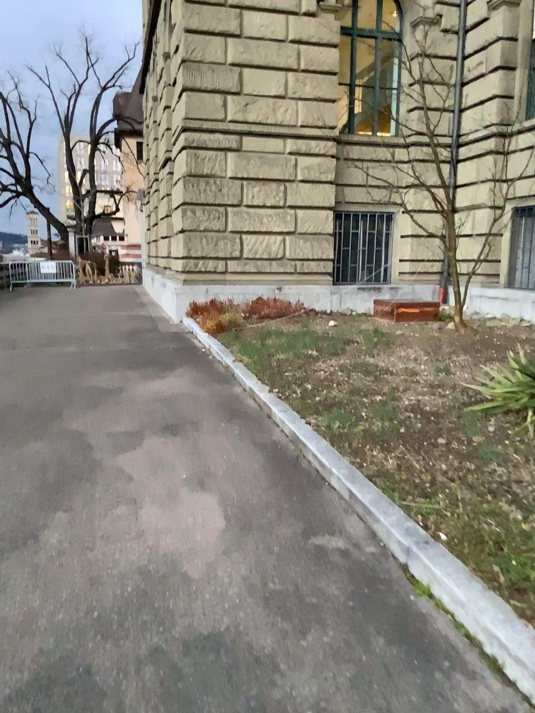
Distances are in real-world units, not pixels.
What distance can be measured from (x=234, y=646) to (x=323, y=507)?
1.26 meters

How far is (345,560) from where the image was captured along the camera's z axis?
2.75m

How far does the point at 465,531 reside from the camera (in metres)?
2.88

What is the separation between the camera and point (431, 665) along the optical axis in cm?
208

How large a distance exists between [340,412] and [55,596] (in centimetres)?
273

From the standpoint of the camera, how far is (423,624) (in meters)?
2.31

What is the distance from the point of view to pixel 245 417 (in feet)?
16.3

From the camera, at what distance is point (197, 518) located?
125 inches

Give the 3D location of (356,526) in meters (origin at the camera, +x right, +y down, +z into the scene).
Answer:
(0.47, 0.93, 3.08)

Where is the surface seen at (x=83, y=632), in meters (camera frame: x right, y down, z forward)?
(-0.69, 1.07, 2.22)

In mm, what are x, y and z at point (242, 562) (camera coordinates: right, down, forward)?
(-111, 988, 2721)

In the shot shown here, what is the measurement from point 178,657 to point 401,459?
6.81ft

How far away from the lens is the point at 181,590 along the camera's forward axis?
2.50 metres

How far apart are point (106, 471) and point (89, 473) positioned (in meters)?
0.11

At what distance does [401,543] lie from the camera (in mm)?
2732

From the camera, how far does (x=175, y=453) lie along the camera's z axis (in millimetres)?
4125

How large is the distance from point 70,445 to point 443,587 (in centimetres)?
285

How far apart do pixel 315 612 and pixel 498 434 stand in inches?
91.7
